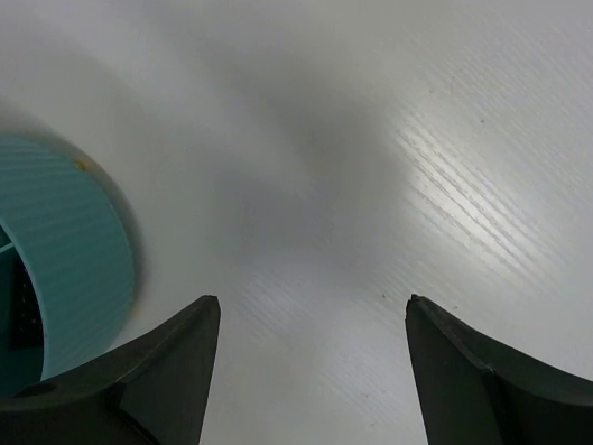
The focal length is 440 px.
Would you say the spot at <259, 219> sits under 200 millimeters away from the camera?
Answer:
nope
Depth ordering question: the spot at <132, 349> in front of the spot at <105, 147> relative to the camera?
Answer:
yep
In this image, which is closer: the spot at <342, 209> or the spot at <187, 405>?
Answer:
spot at <187, 405>
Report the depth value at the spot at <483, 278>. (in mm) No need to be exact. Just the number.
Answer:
240
